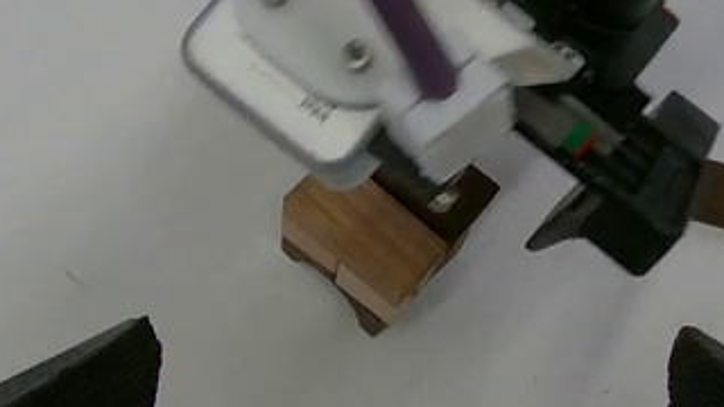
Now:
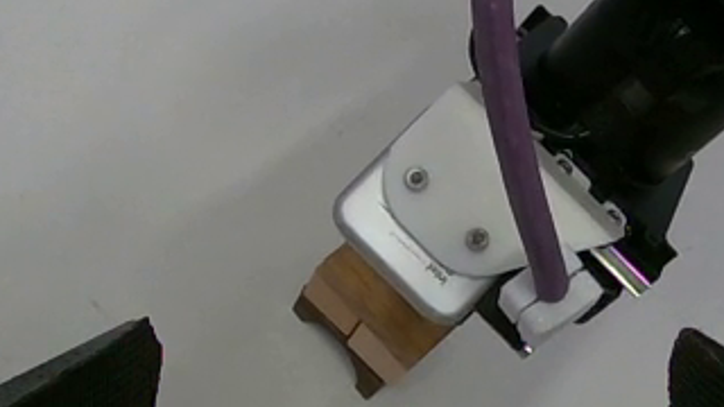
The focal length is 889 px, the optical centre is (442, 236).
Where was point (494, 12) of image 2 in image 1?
moved
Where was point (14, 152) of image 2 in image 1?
out of view
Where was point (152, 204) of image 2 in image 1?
[117, 156]
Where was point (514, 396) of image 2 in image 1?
[540, 312]
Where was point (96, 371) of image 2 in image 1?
on the gripper
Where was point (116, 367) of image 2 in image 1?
on the gripper
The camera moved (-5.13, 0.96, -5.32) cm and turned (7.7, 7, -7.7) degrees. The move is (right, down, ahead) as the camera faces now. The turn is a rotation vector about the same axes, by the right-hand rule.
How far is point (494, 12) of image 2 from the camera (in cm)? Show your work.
In image 1: it moved, so can't triangulate
Depth by eye ~ 17.0 cm
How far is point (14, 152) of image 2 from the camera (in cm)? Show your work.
In image 1: out of view, so can't triangulate
Depth by eye ~ 43.3 cm
